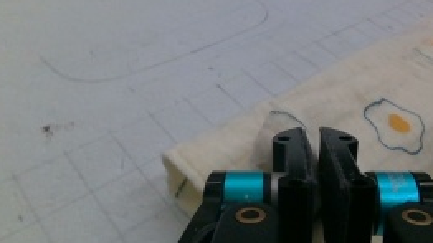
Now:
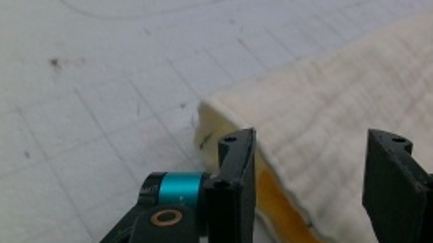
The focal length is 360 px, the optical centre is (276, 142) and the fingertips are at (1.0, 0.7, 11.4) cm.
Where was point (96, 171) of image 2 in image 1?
[82, 226]
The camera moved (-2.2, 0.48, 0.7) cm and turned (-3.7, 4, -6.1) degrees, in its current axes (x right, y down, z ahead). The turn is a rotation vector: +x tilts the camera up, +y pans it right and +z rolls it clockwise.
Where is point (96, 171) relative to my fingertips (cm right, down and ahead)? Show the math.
In image 1: (82, 226)
Lens distortion: small
With the camera's turn undone = (82, 226) rotated by (3.7, -4, 6.1) degrees = (44, 182)
Parallax in x = 44 - 96 = -52 px
Pixels from centre = 44 - 276 = -232 px
Depth = (focal length * move right - pixels from centre * move ahead) / parallax = (360 * (-2.2) - (-232) * 0.7) / (-52) = (-792 - (-162.4)) / (-52) = -629.6 / (-52) = 12.1 cm
Right of the camera = (x - centre x) * depth / focal length = (96 - 276) * 12.1 / 360 = -6.0 cm
Down from the camera = (y - centre y) * depth / focal length = (171 - 142) * 12.1 / 360 = 1.0 cm
Offset = (right, down, depth) - fingertips = (-6.0, 1.0, 12.1) - (1.0, 0.7, 11.4) = (-7.0, 0.3, 0.7) cm
Between the fingers? no
